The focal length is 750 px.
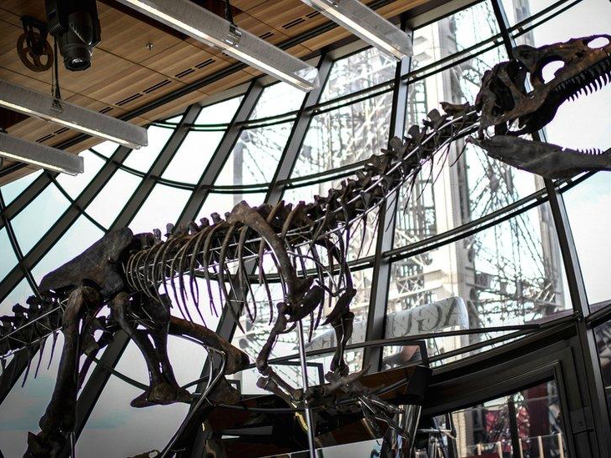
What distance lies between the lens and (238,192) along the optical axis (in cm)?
975

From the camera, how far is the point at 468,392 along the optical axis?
270 inches

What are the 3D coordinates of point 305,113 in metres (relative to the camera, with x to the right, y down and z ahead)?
(0.01, -1.46, 9.49)

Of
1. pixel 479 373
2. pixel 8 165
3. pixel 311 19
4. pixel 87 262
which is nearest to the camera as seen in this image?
pixel 87 262

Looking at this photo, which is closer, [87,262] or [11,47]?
[87,262]

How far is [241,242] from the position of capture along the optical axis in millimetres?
4507

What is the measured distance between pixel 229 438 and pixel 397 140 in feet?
13.3

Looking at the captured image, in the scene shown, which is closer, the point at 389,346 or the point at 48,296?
the point at 48,296

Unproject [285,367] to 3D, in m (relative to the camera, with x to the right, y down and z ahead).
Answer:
(-0.23, 1.58, 8.61)

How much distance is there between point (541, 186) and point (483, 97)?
12.1ft

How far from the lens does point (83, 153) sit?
10880mm

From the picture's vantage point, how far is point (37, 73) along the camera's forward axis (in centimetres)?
837

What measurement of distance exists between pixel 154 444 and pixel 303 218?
607cm

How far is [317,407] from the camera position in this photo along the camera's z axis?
4.47 meters

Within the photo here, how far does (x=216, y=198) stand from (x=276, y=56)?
3.29m

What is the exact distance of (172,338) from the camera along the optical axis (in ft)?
31.9

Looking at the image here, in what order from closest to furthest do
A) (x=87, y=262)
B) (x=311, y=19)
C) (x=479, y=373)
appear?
(x=87, y=262), (x=479, y=373), (x=311, y=19)

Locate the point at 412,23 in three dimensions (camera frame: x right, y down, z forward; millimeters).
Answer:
(1283, -2457, 9028)

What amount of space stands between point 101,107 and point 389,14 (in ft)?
12.4

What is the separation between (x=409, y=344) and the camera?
24.4ft

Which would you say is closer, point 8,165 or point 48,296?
point 48,296

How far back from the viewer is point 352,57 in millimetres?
9721

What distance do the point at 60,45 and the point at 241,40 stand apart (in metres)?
1.54
